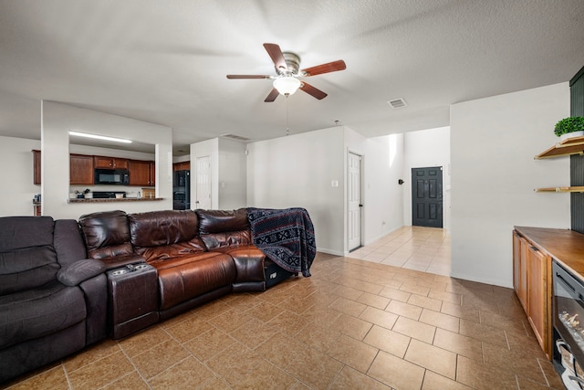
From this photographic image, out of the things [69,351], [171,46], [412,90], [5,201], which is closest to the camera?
[69,351]

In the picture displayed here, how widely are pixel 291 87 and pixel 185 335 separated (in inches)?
94.8

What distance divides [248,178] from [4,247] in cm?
448

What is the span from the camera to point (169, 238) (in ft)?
9.76

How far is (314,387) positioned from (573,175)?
3518 millimetres

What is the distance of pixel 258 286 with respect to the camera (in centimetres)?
292

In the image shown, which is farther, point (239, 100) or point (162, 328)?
point (239, 100)

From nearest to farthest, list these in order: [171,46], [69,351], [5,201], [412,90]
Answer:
[69,351] < [171,46] < [412,90] < [5,201]

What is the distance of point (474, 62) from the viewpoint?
2.31 metres

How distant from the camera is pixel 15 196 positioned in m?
5.33

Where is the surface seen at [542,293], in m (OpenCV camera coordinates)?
(1.88, 0.74, 1.79)

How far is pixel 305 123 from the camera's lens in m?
4.43

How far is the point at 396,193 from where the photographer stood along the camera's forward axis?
758 cm

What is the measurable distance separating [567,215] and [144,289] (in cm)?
454

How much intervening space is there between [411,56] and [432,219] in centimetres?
678

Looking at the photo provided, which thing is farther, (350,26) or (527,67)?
(527,67)

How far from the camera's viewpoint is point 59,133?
11.1ft

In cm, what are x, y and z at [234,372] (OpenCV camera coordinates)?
(-40, 123, 165)

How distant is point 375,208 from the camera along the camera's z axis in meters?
5.94

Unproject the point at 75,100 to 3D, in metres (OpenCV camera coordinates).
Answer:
(-2.97, -1.30, 3.26)

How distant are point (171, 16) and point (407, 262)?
14.7 feet

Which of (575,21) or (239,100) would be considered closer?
(575,21)

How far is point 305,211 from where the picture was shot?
3609mm
